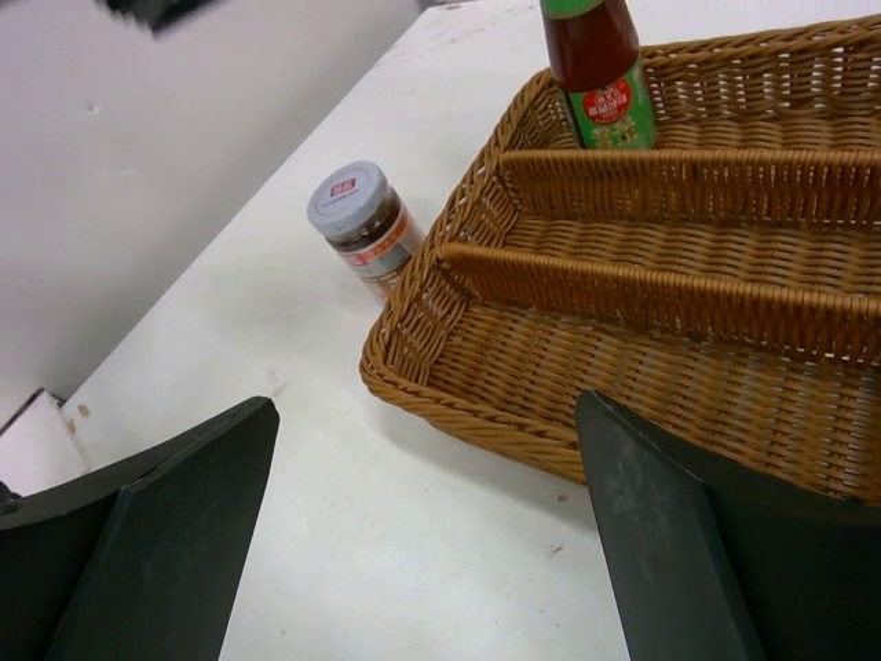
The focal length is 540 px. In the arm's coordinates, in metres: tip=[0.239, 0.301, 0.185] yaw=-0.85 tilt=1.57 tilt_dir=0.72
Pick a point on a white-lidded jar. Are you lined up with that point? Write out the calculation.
White-lidded jar: at (355, 210)
Going straight down, the gripper lands at: (583, 569)
Error right in the image: about -0.091 m
Error up in the image: about 0.217 m
Image right, in the arm's axes = (cos(yaw), sin(yaw)) = (cos(-0.85), sin(-0.85)) = (0.660, -0.751)
Image up, in the arm's axes = (-sin(yaw), cos(yaw)) = (0.751, 0.660)
Move = error right * image right + error up * image up = -0.091 * (0.660, -0.751) + 0.217 * (0.751, 0.660) = (0.103, 0.212) m
Target = tip + move = (0.239, 0.301) + (0.103, 0.212) = (0.342, 0.513) m
Length of the move = sqrt(0.103^2 + 0.212^2) = 0.236 m
Lined up (within 0.02 m)? 0.236 >= 0.02, so no
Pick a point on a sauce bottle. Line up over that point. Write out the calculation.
Sauce bottle: at (592, 33)
Going straight down, the gripper lands at: (583, 569)
Error right in the image: about 0.082 m
Error up in the image: about 0.238 m
Image right, in the arm's axes = (cos(yaw), sin(yaw)) = (cos(-0.85), sin(-0.85)) = (0.660, -0.751)
Image up, in the arm's axes = (-sin(yaw), cos(yaw)) = (0.751, 0.660)
Move = error right * image right + error up * image up = 0.082 * (0.660, -0.751) + 0.238 * (0.751, 0.660) = (0.233, 0.095) m
Target = tip + move = (0.239, 0.301) + (0.233, 0.095) = (0.472, 0.396) m
Length of the move = sqrt(0.233^2 + 0.095^2) = 0.252 m
Lined up to begin with (within 0.02 m)? 0.252 >= 0.02, so no
